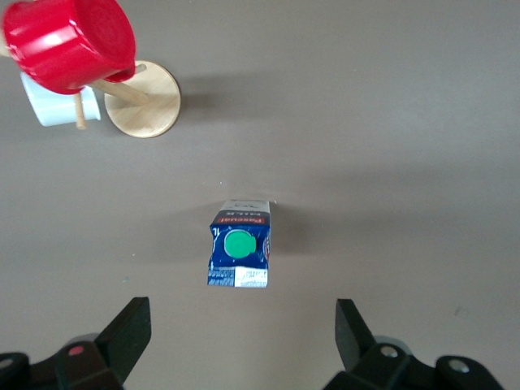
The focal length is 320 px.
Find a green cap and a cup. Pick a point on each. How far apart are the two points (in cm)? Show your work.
Green cap: pixel (239, 243), depth ≈ 36.6 cm
Cup: pixel (54, 109), depth ≈ 36.8 cm
Gap in the image plane ≈ 26.9 cm
Depth gap = 36.8 - 36.6 = 0.2 cm
Total distance = √(gap in the image plane² + depth gap²) = √(26.9² + 0.2²) = 26.9 cm
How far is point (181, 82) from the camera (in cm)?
53.0
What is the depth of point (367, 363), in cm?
10.0
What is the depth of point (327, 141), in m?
0.55
